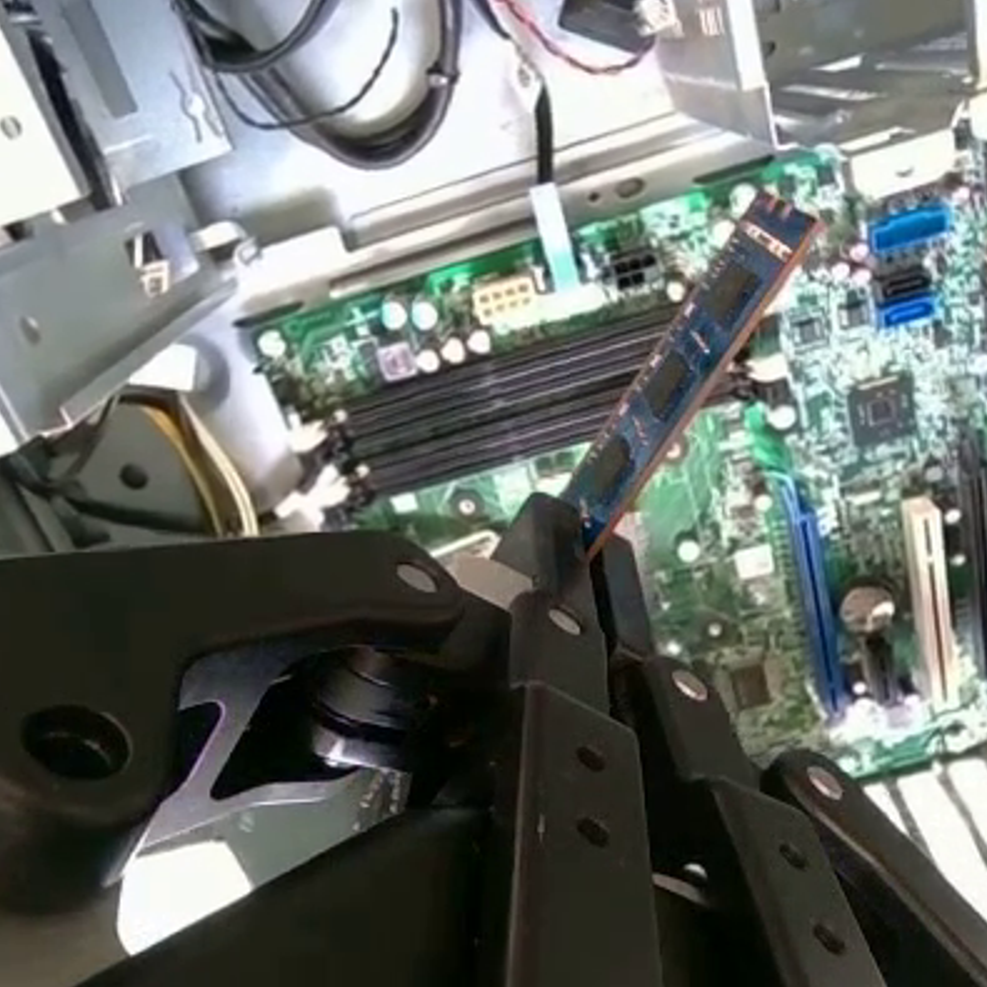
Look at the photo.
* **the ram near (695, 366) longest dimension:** 2.1 inches
